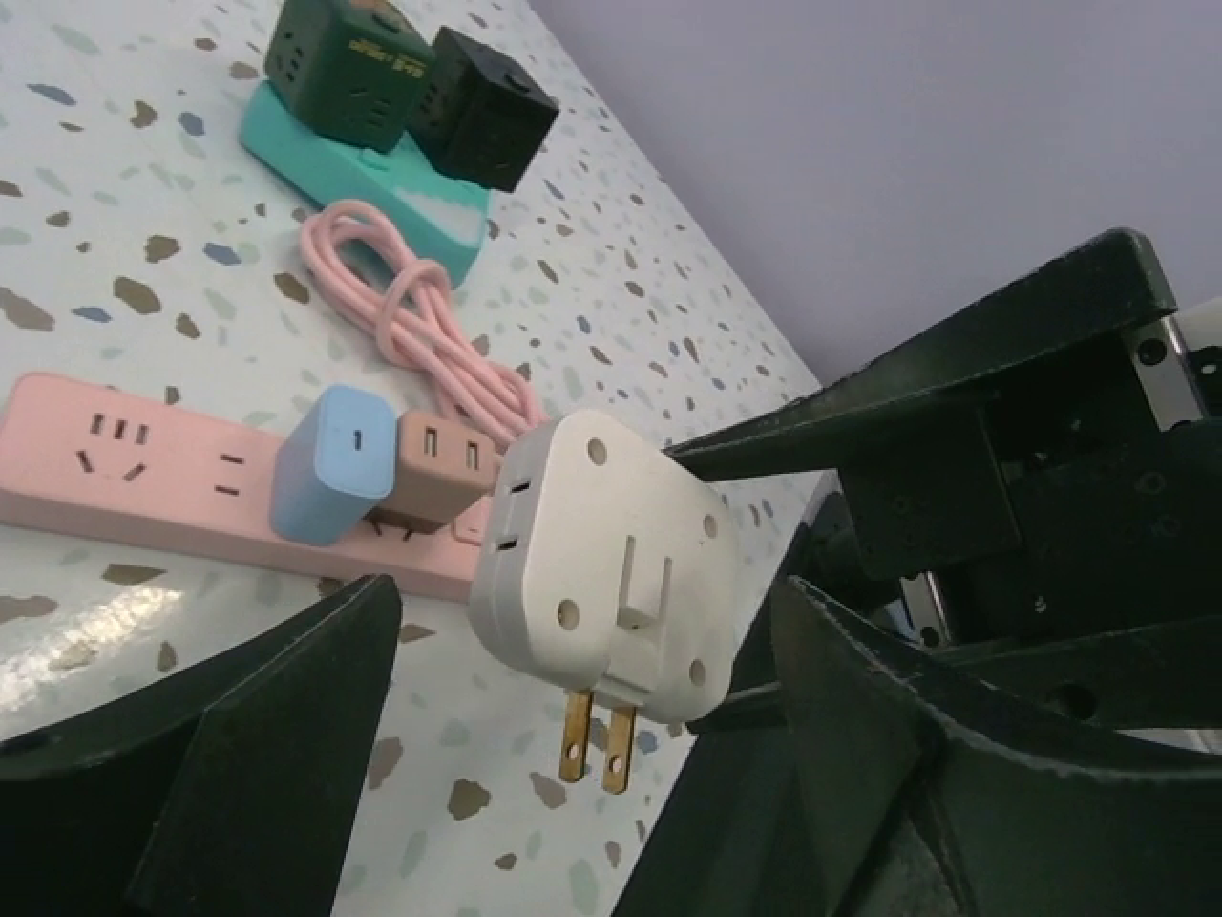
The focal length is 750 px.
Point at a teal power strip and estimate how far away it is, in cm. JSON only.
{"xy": [440, 211], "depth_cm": 39.1}
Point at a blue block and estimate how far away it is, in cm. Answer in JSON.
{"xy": [337, 459], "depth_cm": 24.5}
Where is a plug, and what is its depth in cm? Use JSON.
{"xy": [604, 583], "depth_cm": 14.6}
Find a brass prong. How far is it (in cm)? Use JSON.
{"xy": [579, 707], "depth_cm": 14.8}
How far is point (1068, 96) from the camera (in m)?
0.622
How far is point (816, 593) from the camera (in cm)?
12.5
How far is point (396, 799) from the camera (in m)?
0.274
